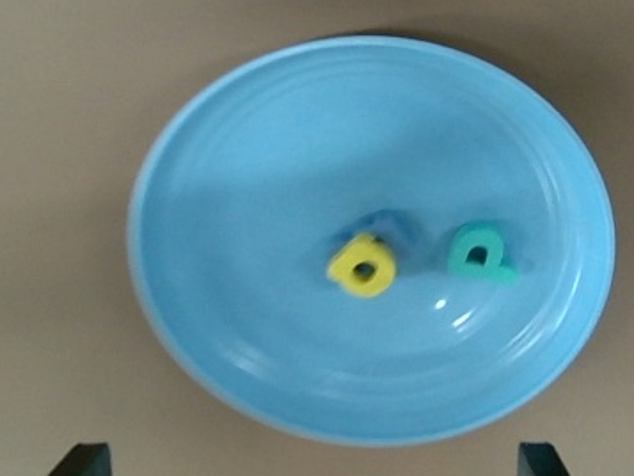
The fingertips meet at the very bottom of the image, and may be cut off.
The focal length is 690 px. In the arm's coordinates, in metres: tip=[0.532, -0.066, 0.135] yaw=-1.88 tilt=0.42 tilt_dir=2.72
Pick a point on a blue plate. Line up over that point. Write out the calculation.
Blue plate: pixel (332, 135)
Spot straight below the gripper: (351, 181)
Error right in the image ≈ -0.007 m
Error up in the image ≈ 0.021 m
Image right, in the arm's axes = (cos(yaw), sin(yaw)) = (cos(-1.88), sin(-1.88)) = (-0.304, -0.953)
Image up, in the arm's axes = (-sin(yaw), cos(yaw)) = (0.953, -0.304)
Move = error right * image right + error up * image up = -0.007 * (-0.304, -0.953) + 0.021 * (0.953, -0.304) = (0.022, 0.000) m
Target = tip + move = (0.532, -0.066) + (0.022, 0.000) = (0.554, -0.066) m
Length of the move = sqrt(0.022^2 + 0.000^2) = 0.022 m
Lined up to begin with (within 0.02 m)? 0.022 >= 0.02, so no
